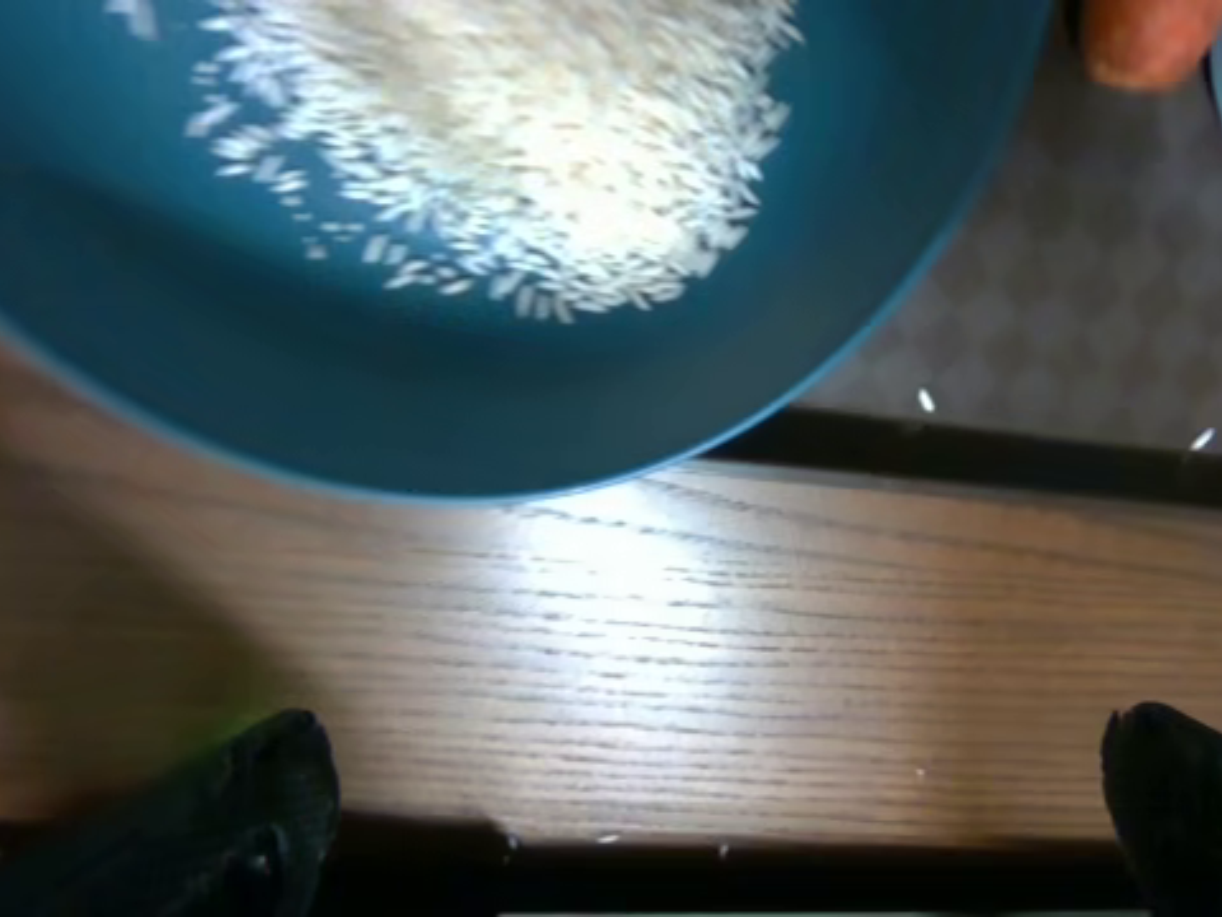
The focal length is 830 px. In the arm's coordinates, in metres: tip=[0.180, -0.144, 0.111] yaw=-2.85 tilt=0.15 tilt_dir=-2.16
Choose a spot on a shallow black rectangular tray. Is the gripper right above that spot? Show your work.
Shallow black rectangular tray: at (1141, 322)
Going straight down, the gripper lands at: (654, 426)
Offset right in the picture ~ 0.124 m
Offset up in the picture ~ 0.026 m
Picture right, in the arm's axes = (cos(yaw), sin(yaw)) = (cos(-2.85), sin(-2.85)) = (-0.958, -0.287)
Picture up, in the arm's axes = (-sin(yaw), cos(yaw)) = (0.287, -0.958)
Move = offset right * picture right + offset up * picture up = 0.124 * (-0.958, -0.287) + 0.026 * (0.287, -0.958) = (-0.111, -0.060) m
Target = tip + move = (0.180, -0.144) + (-0.111, -0.060) = (0.069, -0.204) m
Length of the move = sqrt((-0.111)**2 + (-0.060)**2) = 0.126 m
Lined up (within 0.02 m)? 0.126 >= 0.02, so no
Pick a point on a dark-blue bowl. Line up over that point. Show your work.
Dark-blue bowl: at (123, 255)
Going straight down, the gripper lands at: (654, 426)
Offset right in the picture ~ -0.104 m
Offset up in the picture ~ 0.045 m
Picture right, in the arm's axes = (cos(yaw), sin(yaw)) = (cos(-2.85), sin(-2.85)) = (-0.958, -0.287)
Picture up, in the arm's axes = (-sin(yaw), cos(yaw)) = (0.287, -0.958)
Move = offset right * picture right + offset up * picture up = -0.104 * (-0.958, -0.287) + 0.045 * (0.287, -0.958) = (0.113, -0.013) m
Target = tip + move = (0.180, -0.144) + (0.113, -0.013) = (0.293, -0.157) m
Length of the move = sqrt(0.113**2 + (-0.013)**2) = 0.114 m
Lined up already (within 0.02 m)? 0.114 >= 0.02, so no
